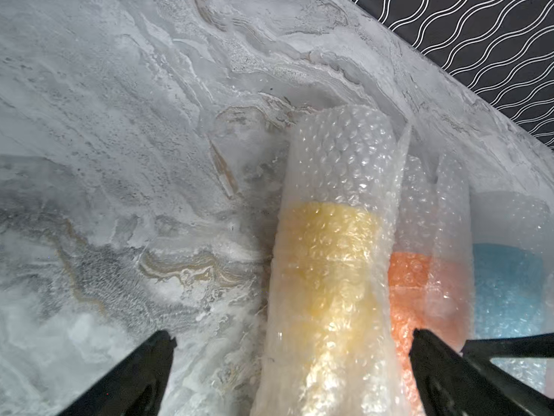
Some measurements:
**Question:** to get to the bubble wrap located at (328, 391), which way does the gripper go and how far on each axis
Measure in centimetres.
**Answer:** 1.9 cm right, 7.0 cm down and 2.5 cm forward

